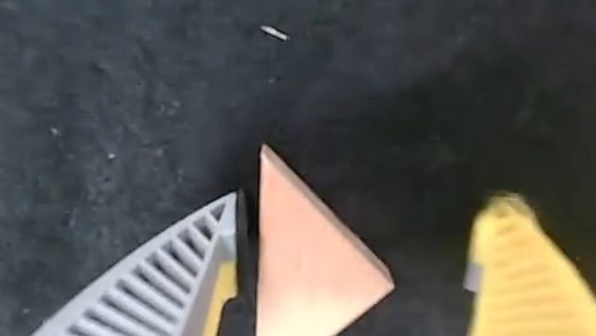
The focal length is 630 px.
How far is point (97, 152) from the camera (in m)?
0.113
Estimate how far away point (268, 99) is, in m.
0.109
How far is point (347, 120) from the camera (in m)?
0.109
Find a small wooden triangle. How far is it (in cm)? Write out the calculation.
Location: (311, 272)
Opposite edges: (258, 270), (390, 274)
Size in the image = √((390 − 258)² + (274 − 270)²) = 132 px
Physical size ≈ 2.4 cm
Depth = focal length × physical size / size in the image = 630 × 2.4 / 132 = 11.5 cm
